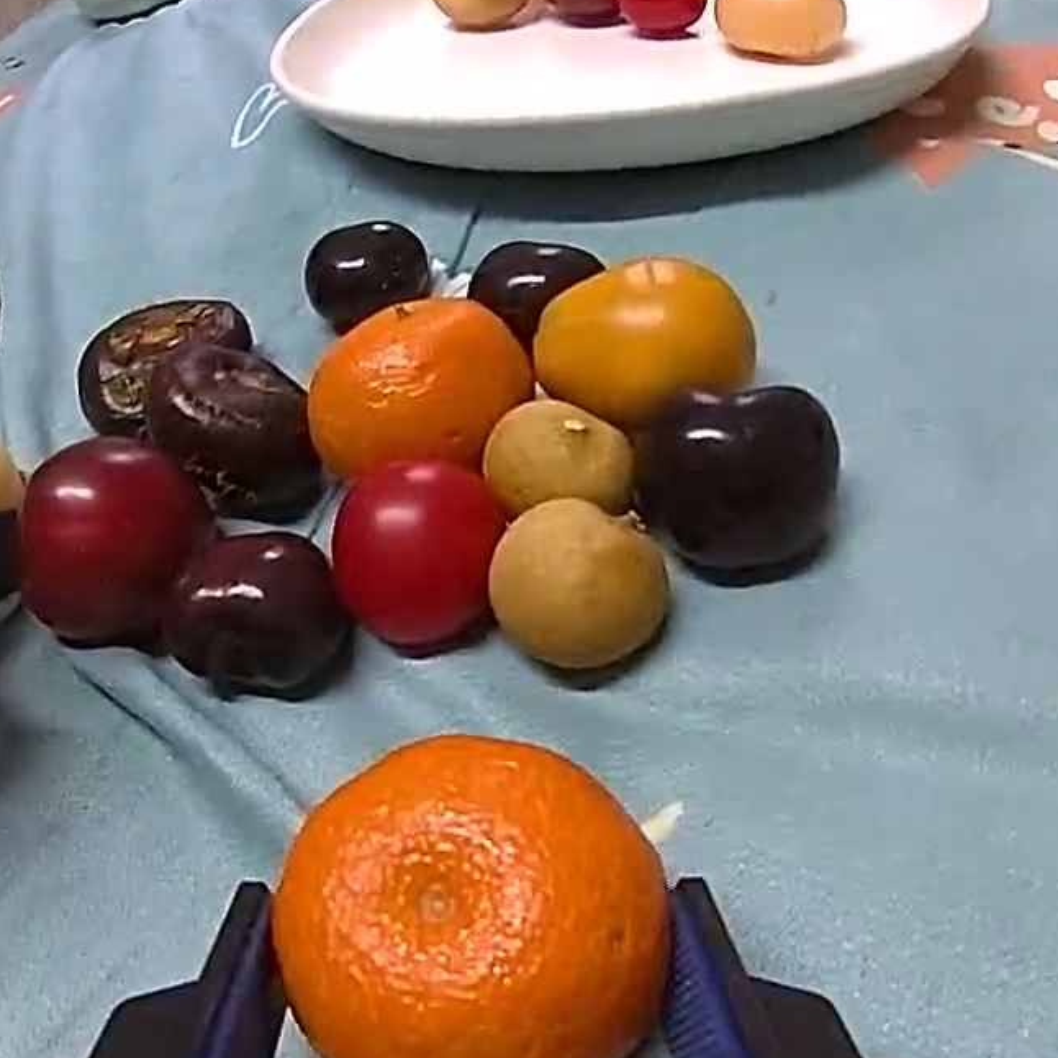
1. If a portrait-mode effect kept the foreground crisp and blurred the background, which of the orange at column 470, row 901 or the small red tomato at column 415, row 533 would end up blurrier?
the small red tomato
2. Would denying that the small red tomato at column 415, row 533 is to the left of the tan round fruit at column 578, row 583 be a mistake?
yes
3. If you numbered the tan round fruit at column 578, row 583 and the small red tomato at column 415, row 533 from right to left, which would get number 1: the small red tomato at column 415, row 533 or the tan round fruit at column 578, row 583?
the tan round fruit
4. First claim: the tan round fruit at column 578, row 583 is closer to the camera than the orange at column 470, row 901. Second claim: the orange at column 470, row 901 is closer to the camera than the tan round fruit at column 578, row 583. Which should be rejected, the second claim or the first claim?
the first claim
